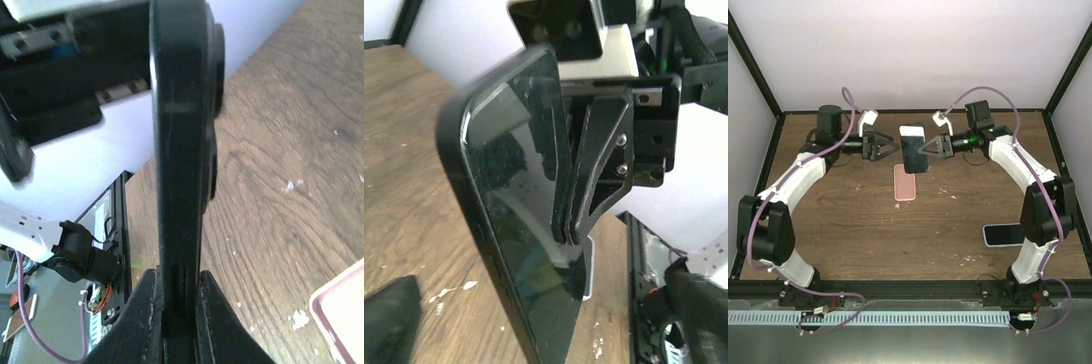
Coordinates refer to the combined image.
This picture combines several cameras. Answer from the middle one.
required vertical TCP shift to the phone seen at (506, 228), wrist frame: Up by 22 millimeters
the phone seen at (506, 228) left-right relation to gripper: Left
